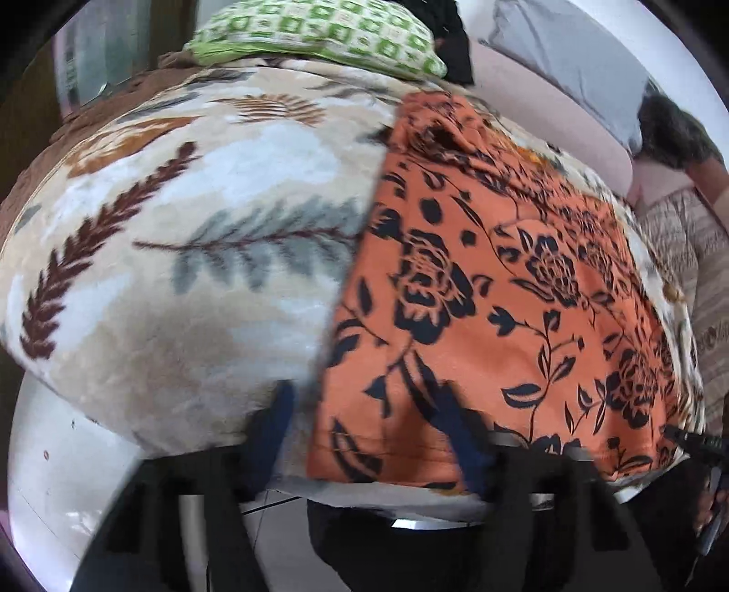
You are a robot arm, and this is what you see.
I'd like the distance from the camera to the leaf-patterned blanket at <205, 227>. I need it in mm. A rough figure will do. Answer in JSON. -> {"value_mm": 137}
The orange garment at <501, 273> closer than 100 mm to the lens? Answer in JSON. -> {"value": false}
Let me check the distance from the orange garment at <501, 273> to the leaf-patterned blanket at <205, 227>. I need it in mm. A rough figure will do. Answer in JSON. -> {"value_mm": 189}
